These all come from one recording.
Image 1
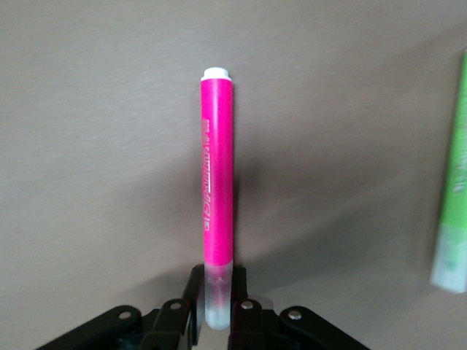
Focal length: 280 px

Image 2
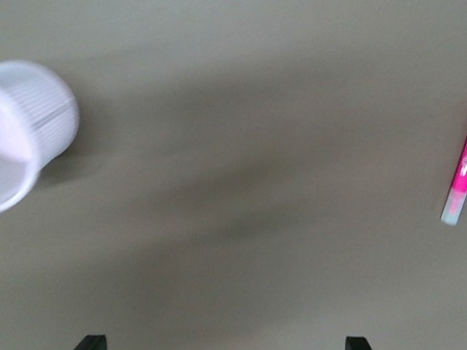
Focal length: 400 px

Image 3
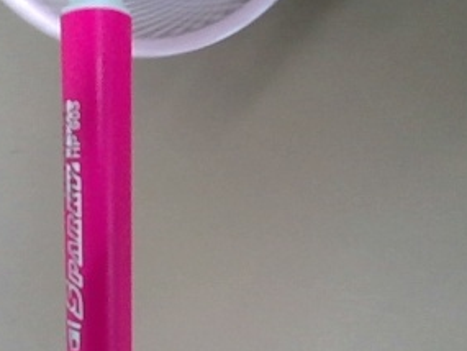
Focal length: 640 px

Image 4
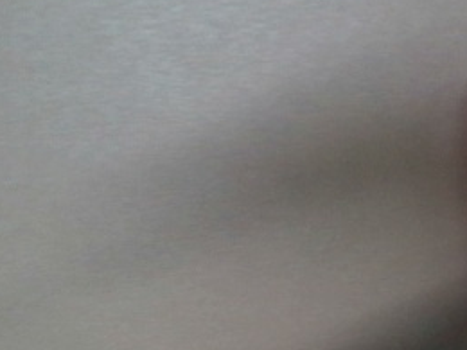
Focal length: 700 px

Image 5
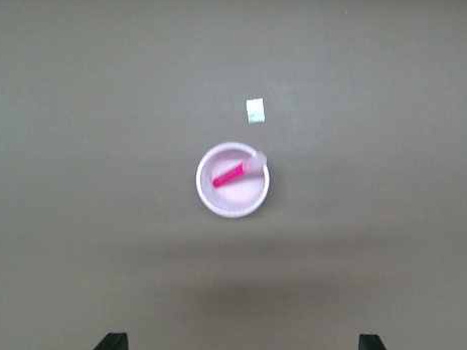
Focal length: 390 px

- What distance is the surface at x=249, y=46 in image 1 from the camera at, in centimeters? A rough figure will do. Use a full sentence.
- The depth of the surface at x=249, y=46 in image 1 is 14 centimeters.
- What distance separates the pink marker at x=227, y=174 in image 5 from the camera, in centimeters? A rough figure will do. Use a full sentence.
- The distance from the camera to the pink marker at x=227, y=174 in image 5 comes out to 54 centimeters.
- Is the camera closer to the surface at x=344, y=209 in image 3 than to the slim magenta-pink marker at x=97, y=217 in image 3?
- Nope
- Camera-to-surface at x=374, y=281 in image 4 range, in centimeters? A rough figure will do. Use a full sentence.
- Measured from the camera, the surface at x=374, y=281 in image 4 is 17 centimeters away.
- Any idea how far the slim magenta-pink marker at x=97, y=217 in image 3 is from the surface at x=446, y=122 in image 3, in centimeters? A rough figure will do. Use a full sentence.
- Measured in 3D, the distance from the slim magenta-pink marker at x=97, y=217 in image 3 to the surface at x=446, y=122 in image 3 is 24 centimeters.
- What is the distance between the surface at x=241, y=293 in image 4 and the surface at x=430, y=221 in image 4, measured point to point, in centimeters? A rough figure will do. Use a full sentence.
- distance from the surface at x=241, y=293 in image 4 to the surface at x=430, y=221 in image 4 is roughly 5 centimeters
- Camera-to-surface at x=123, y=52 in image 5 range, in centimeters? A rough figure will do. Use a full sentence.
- The estimated depth of the surface at x=123, y=52 in image 5 from the camera is 59 centimeters.
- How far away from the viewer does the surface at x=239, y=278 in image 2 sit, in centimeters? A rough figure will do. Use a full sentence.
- The surface at x=239, y=278 in image 2 lies at roughly 41 centimeters from the camera.
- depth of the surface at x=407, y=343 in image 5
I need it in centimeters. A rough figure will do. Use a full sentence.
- The surface at x=407, y=343 in image 5 is at a depth of 57 centimeters.
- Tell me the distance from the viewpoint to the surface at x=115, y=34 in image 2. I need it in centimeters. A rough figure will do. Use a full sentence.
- Measured from the camera, the surface at x=115, y=34 in image 2 is 32 centimeters away.
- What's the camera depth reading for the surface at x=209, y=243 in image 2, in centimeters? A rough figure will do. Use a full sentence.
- The estimated depth of the surface at x=209, y=243 in image 2 from the camera is 39 centimeters.
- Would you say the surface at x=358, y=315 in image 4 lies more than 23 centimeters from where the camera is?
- Nope
